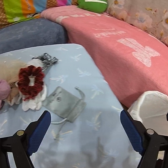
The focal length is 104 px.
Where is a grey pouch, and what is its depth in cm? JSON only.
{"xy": [65, 104], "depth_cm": 26.1}
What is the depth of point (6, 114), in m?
0.209
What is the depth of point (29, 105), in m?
0.232
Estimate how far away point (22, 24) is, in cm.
66.7
